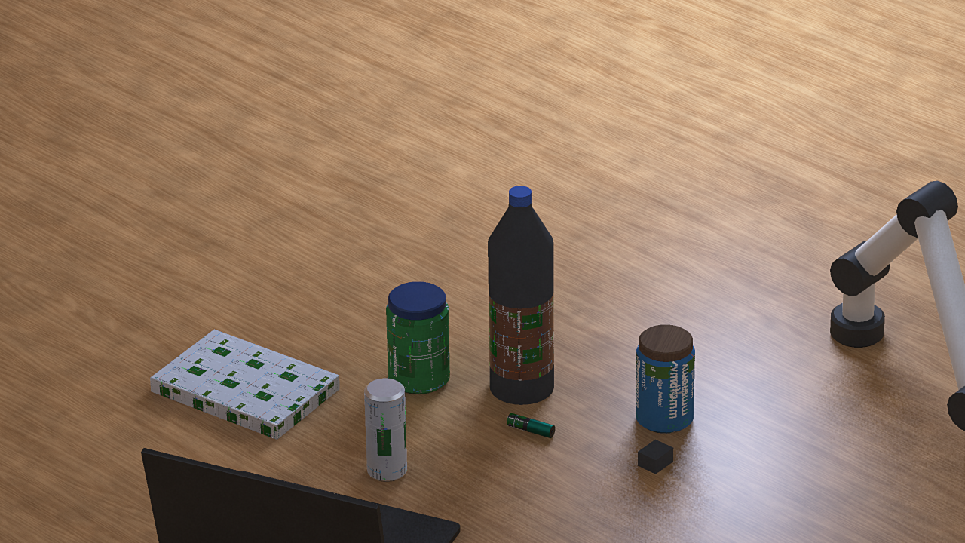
Query: the depth at the bottle located at column 521, row 304? Round it. Spell it out.
Result: Four hundred ninety-four centimetres.
Query: the depth at the can located at column 385, row 430? Round it. Spell it out.
Result: Four hundred eighty-three centimetres.
Query: the depth at the jar located at column 665, row 378? Round it. Spell it out.
Result: Four hundred ninety-one centimetres.
